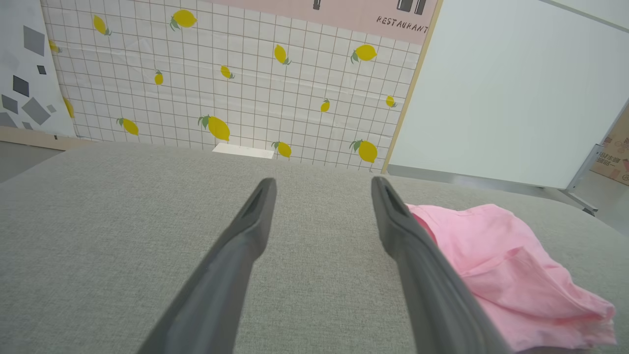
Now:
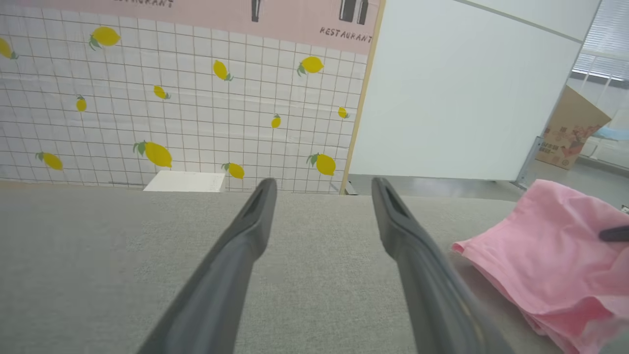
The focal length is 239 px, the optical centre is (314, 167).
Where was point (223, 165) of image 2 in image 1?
[273, 143]
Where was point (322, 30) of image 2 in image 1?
[379, 19]
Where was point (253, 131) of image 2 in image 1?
[304, 113]
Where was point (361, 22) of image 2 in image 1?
[419, 12]
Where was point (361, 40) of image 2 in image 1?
[417, 30]
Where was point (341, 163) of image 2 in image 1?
[383, 151]
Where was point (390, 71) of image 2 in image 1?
[442, 63]
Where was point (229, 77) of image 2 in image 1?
[287, 62]
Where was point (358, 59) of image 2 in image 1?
[412, 49]
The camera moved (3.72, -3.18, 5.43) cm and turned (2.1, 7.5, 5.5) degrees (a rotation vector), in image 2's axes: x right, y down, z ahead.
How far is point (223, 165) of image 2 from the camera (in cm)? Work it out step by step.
Match in image 1: (273, 143)
Lens distortion: small
With the camera's turn undone = (273, 143) rotated by (-2.1, -7.5, -5.5) degrees = (238, 157)
Parallax in x = 238 − 223 = 15 px
Pixels from centre = 238 − 314 = -76 px
Depth = (focal length × move right − pixels from centre × move ahead) / parallax = (239 × 3.72 − (-76) × 5.43) / 15 = (889.08 − (-412.68)) / 15 = 1301.76 / 15 = 86.8 cm
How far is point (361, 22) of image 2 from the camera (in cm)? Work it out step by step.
Match in image 1: (419, 12)
Lens distortion: small
With the camera's turn undone = (419, 12) rotated by (-2.1, -7.5, -5.5) degrees = (368, 23)
Parallax in x = 368 − 361 = 7 px, too small to triangulate
Depth ≈ 74.2 cm
